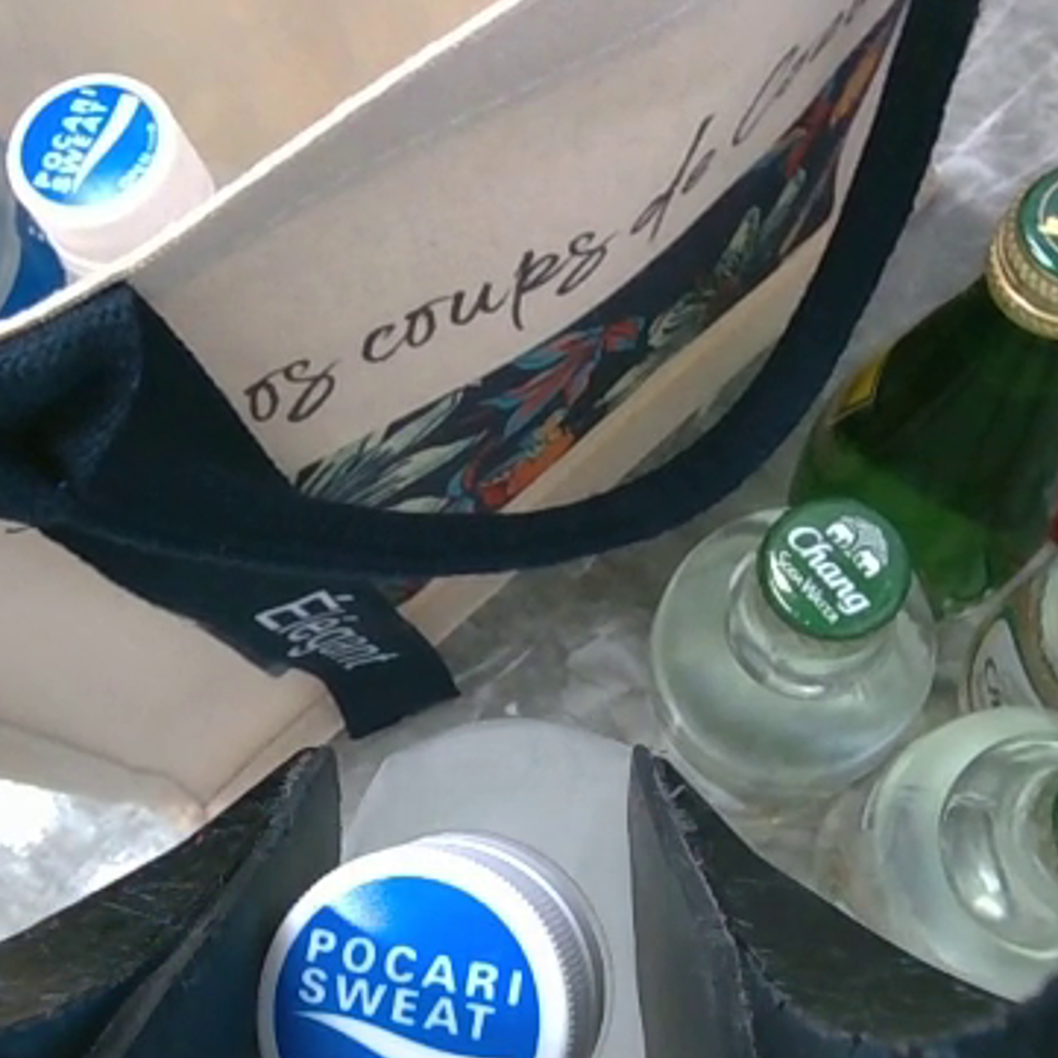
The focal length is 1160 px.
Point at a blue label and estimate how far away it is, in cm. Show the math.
Pixel: (402, 1024)
Edge pixels: (274, 1018), (537, 1018)
Span in pixels = 537 − 274 = 263 px
Physical span ≈ 2.3 cm
Depth = focal length × physical span / span in pixels = 1160 × 2.3 / 263 = 10.1 cm
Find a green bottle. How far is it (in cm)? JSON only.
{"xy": [945, 438], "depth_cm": 25.4}
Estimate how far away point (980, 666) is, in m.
0.317
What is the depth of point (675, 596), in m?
0.259
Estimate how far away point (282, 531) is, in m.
0.185
